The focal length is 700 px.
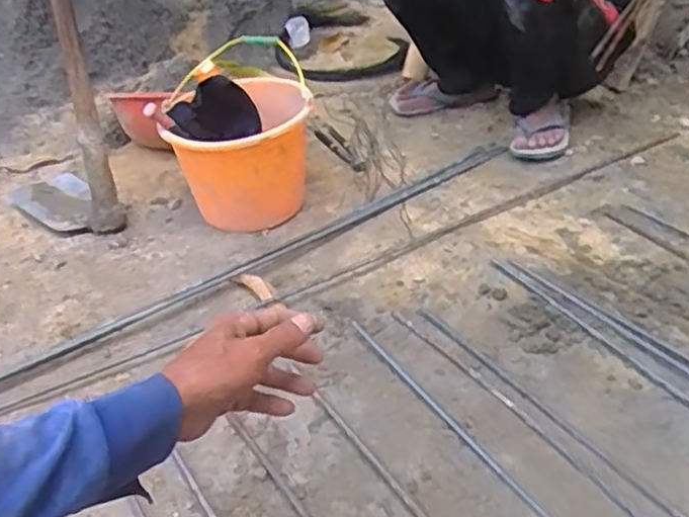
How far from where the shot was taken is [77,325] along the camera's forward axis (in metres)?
1.072

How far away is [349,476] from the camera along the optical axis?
874mm

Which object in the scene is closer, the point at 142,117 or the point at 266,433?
the point at 266,433

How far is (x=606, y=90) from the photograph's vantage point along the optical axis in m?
1.656

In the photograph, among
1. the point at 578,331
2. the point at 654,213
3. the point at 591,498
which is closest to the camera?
the point at 591,498

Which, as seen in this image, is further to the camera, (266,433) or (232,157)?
(232,157)

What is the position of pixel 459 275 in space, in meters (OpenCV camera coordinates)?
(0.189, 0.028, 1.164)

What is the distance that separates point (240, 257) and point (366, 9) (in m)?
1.243

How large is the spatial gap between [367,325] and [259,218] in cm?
32.1

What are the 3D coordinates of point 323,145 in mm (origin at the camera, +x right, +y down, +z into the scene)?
(-46, -243, 1494)

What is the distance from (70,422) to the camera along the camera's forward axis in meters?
0.434

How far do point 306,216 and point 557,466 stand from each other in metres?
0.647

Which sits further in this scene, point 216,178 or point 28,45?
point 28,45

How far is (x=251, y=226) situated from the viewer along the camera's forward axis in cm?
126.5

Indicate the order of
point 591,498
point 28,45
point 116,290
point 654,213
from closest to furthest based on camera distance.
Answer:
point 591,498 < point 116,290 < point 654,213 < point 28,45

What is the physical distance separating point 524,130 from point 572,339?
57.0 cm

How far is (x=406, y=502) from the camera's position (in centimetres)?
83.4

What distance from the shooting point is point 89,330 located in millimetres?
1028

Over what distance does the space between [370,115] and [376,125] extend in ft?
0.175

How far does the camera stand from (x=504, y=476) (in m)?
0.862

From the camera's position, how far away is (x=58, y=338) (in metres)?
1.030

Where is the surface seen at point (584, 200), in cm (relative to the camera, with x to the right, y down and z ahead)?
(43.9, -10.6, 131.4)

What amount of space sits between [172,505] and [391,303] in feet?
1.522
